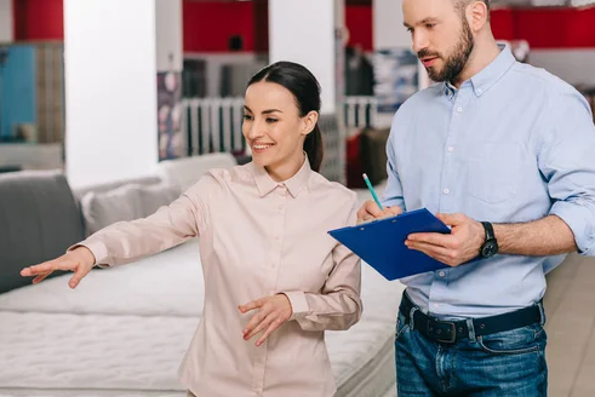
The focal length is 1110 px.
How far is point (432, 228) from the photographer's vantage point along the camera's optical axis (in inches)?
74.6

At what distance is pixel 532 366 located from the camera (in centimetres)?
211

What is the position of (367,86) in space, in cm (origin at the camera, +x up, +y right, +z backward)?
(225, 141, -2225)

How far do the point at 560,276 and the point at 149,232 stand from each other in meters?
7.01

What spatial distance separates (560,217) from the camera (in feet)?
6.46

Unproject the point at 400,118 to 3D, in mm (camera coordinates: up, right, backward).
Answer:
(166, 212, -2274)

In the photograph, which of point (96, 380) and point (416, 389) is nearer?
point (416, 389)

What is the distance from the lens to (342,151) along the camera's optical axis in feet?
38.0

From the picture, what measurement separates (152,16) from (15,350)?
3875 millimetres

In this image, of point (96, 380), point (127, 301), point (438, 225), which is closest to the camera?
point (438, 225)

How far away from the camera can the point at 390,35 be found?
14.9 m

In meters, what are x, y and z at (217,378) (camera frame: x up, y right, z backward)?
(-0.37, -0.16, -2.24)

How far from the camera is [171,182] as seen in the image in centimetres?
774

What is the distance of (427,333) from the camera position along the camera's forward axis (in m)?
2.15

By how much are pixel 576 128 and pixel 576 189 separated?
0.12 meters

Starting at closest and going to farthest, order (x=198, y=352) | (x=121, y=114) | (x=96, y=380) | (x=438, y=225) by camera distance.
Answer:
(x=438, y=225), (x=198, y=352), (x=96, y=380), (x=121, y=114)

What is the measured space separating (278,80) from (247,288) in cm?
44

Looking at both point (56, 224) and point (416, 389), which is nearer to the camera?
point (416, 389)

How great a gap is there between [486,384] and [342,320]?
1.10 feet

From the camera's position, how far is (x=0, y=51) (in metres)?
15.6

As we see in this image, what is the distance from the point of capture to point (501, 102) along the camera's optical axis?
6.98ft

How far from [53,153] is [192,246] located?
7791mm

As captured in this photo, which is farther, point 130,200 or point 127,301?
point 130,200
